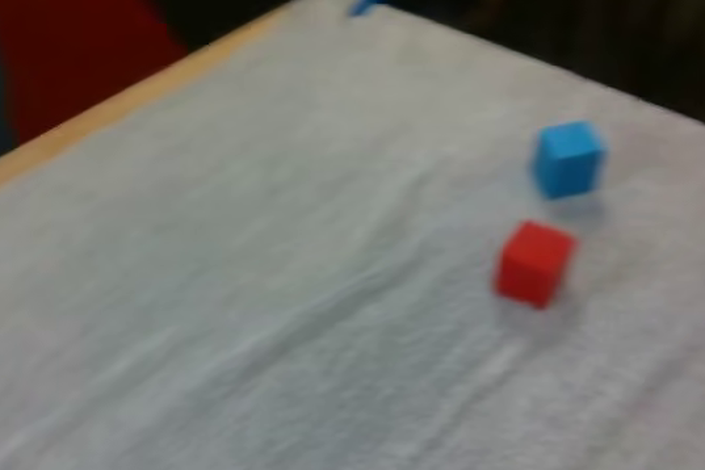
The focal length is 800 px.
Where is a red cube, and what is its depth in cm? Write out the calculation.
Position in the image: (537, 251)
Opposite edges: (519, 300), (546, 226)
Size in pixels = √((546 - 519)² + (300 - 226)²) = 79 px
Physical size ≈ 5.3 cm
Distance = focal length · physical size / size in pixels = 800 · 5.3 / 79 = 53.7 cm
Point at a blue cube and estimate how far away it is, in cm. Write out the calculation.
Position in the image: (573, 151)
Opposite edges: (533, 166), (604, 153)
Size in pixels = √((604 - 533)² + (166 - 153)²) = 72 px
Physical size ≈ 5.4 cm
Distance = focal length · physical size / size in pixels = 800 · 5.4 / 72 = 60.0 cm
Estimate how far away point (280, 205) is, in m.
0.62
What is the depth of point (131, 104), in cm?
72.6
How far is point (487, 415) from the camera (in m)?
0.48
